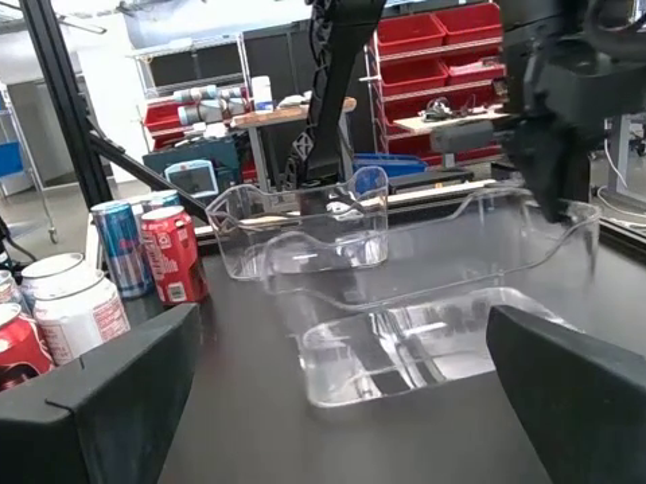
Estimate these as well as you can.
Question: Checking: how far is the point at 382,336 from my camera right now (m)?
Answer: 0.415

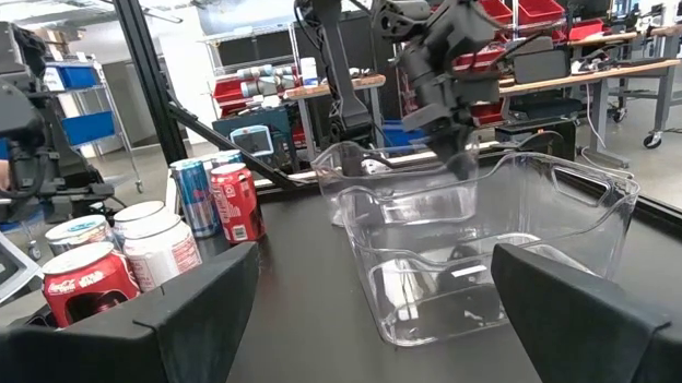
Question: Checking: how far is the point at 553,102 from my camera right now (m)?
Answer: 2.584

